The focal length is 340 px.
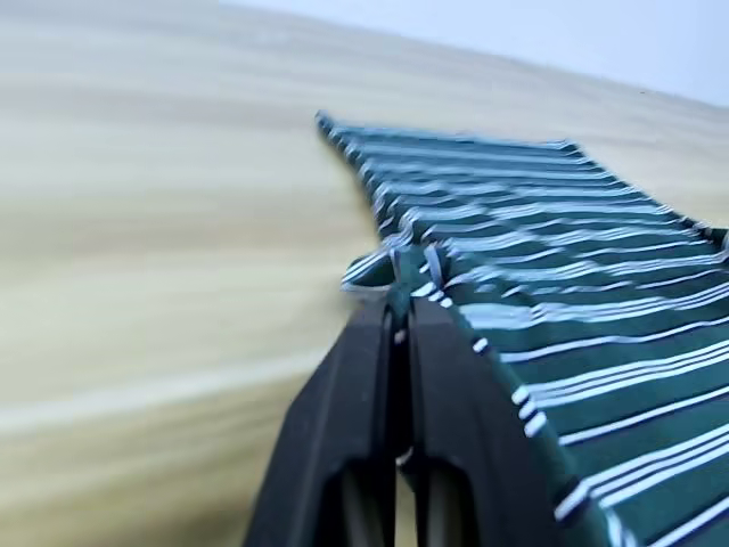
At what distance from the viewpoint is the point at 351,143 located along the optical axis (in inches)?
10.19

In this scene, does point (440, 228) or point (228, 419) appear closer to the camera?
point (228, 419)

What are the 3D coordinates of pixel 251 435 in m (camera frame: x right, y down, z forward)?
(-0.040, 0.047, 0.113)

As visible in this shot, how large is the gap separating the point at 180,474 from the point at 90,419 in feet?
0.11

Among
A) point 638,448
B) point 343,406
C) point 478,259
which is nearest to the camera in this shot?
point 343,406

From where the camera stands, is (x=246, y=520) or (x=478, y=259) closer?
(x=246, y=520)

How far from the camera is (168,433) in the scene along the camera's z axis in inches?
4.24

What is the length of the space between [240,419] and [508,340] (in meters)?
0.11

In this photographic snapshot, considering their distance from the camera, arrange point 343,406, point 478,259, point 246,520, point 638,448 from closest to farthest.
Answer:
1. point 343,406
2. point 246,520
3. point 638,448
4. point 478,259

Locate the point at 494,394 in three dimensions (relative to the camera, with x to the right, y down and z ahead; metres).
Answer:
(0.022, 0.019, 0.063)

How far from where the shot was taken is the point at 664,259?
0.24m

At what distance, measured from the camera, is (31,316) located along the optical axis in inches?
4.79

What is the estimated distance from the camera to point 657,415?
147 millimetres

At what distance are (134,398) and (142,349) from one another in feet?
0.06

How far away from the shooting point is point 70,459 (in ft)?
0.32

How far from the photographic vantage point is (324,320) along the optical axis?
149 mm

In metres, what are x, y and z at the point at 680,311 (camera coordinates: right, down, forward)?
(0.176, 0.012, 0.197)

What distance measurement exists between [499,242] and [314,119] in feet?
0.61

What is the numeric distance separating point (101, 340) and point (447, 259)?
14.7 centimetres

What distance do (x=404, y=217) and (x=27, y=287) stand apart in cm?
16.8

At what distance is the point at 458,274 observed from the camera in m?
0.17

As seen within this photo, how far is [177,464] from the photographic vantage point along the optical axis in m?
0.10

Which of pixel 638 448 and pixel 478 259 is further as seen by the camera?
pixel 478 259
